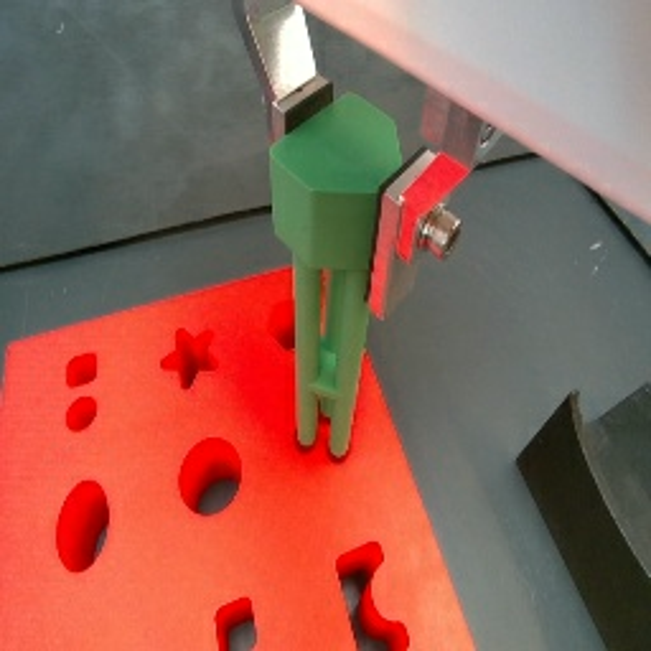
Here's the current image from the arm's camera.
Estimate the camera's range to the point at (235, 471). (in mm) Around 258 mm.
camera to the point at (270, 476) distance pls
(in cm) 23.0 cm or so.
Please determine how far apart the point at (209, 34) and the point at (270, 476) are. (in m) 0.308 m
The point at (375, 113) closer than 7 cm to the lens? no
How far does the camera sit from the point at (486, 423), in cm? Depth: 31.1 cm.
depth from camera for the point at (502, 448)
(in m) The depth is 0.301 m.
